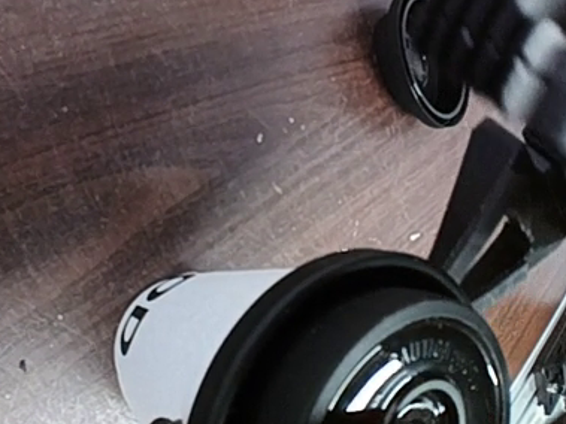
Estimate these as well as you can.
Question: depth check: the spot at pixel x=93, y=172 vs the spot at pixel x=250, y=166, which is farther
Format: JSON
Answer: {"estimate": "spot at pixel x=250, y=166"}

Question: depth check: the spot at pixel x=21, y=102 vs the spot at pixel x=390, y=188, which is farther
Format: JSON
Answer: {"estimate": "spot at pixel x=390, y=188"}

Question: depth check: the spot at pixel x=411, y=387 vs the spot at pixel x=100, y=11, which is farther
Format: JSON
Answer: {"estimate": "spot at pixel x=100, y=11"}

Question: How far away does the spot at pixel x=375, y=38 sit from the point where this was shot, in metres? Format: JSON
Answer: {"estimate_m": 0.280}

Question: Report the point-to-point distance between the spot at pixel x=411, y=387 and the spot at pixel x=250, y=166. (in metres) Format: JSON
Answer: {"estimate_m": 0.147}

